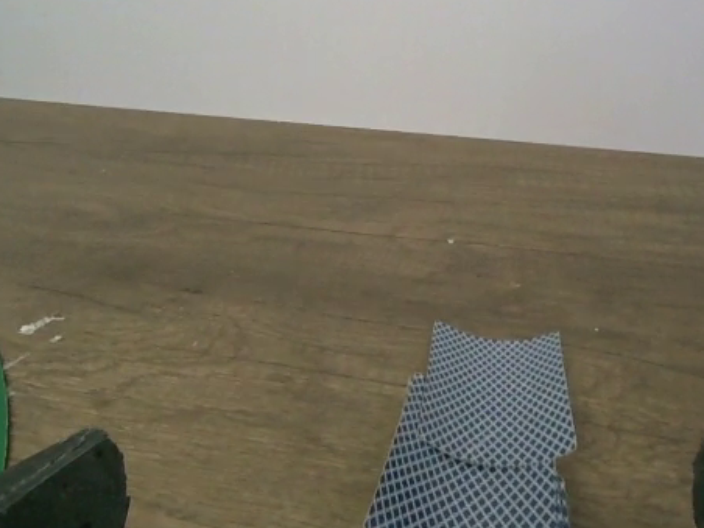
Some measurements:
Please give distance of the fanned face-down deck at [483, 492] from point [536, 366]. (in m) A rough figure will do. 0.07
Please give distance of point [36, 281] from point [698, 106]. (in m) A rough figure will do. 0.47
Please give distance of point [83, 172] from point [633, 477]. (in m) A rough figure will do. 0.41
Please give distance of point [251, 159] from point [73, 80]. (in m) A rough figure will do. 0.22
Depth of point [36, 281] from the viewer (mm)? 341
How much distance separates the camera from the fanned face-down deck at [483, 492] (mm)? 209
